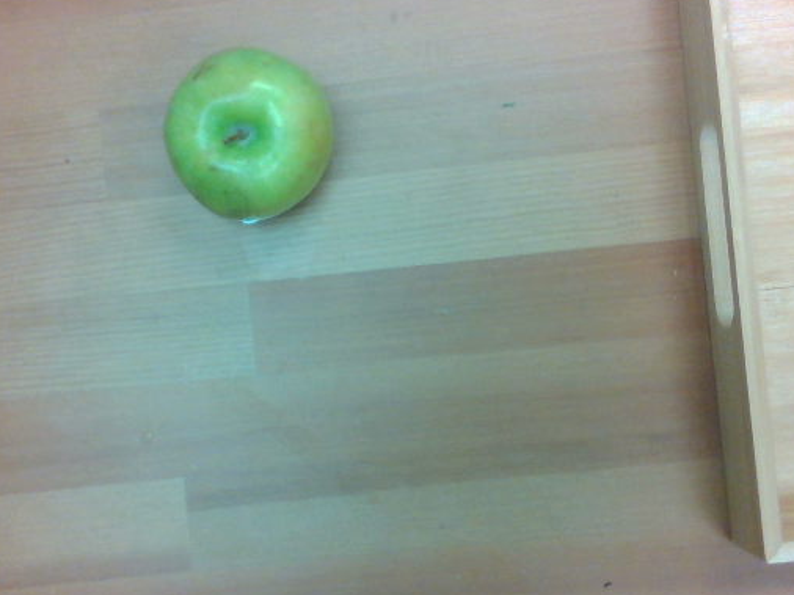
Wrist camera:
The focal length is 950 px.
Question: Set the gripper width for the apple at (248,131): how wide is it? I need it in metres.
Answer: Best guess: 0.066 metres.

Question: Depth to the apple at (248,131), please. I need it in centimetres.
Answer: Roughly 37.4 centimetres.

